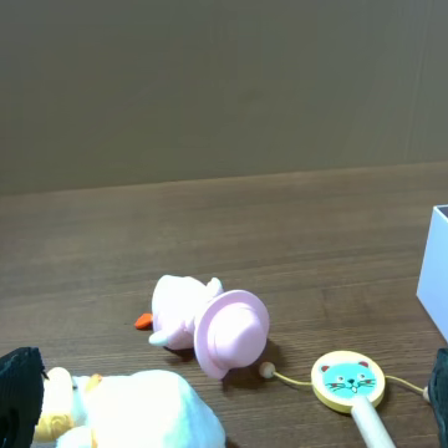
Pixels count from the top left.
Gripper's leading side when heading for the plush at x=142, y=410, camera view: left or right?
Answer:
left
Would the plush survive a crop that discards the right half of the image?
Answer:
yes
